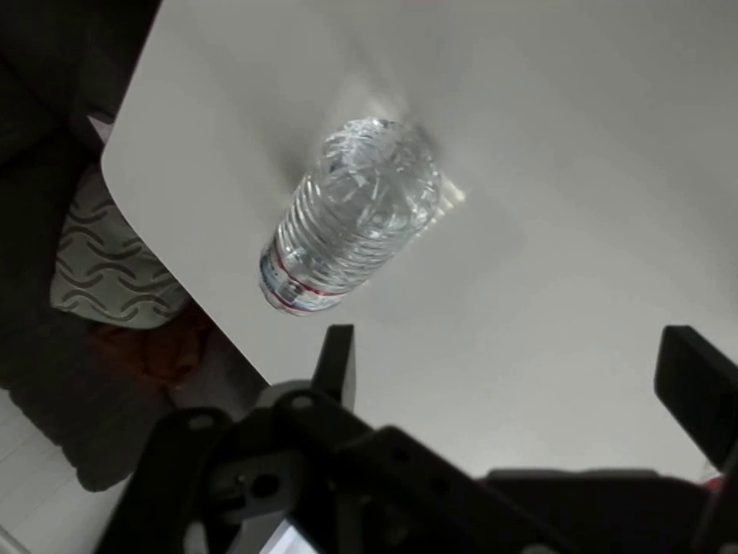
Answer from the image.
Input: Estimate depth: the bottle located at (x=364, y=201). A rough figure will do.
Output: about 0.27 meters
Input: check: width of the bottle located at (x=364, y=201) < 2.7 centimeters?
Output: nope
